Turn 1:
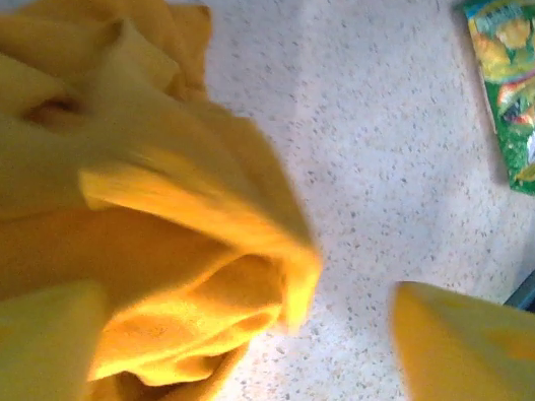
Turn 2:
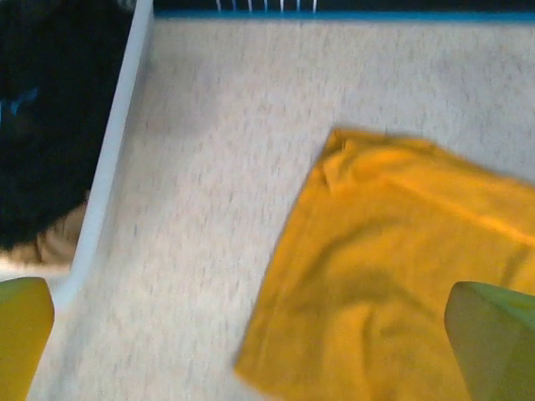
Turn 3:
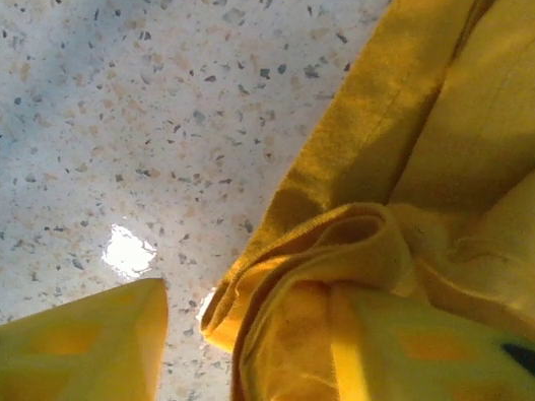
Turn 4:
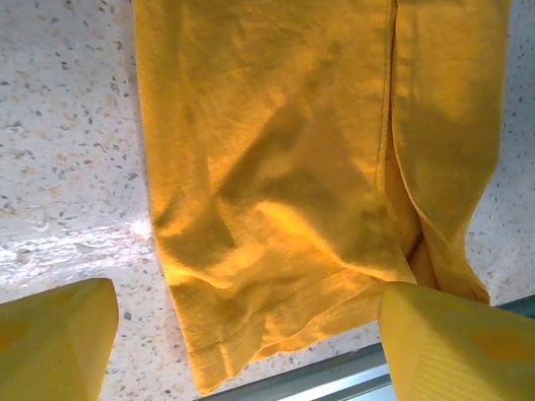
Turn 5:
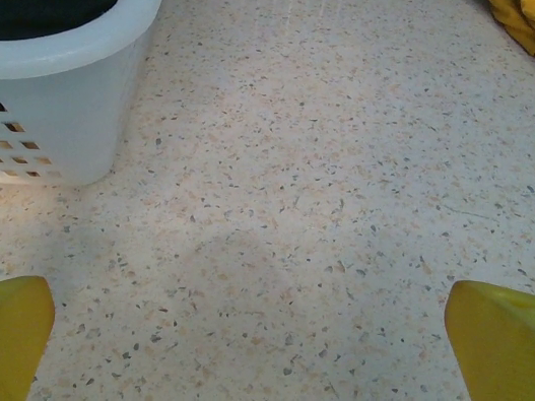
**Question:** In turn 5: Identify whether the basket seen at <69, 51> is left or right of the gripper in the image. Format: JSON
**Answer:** {"answer": "left"}

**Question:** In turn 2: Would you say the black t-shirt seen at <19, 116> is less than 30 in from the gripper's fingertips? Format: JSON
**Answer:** {"answer": true}

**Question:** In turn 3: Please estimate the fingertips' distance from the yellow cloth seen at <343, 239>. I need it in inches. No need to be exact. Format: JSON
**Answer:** {"answer_in": 1}

